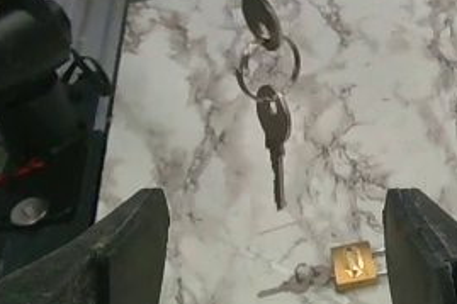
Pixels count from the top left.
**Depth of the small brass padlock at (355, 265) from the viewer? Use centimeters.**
about 42.2 centimeters

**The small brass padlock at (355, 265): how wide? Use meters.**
about 0.028 meters

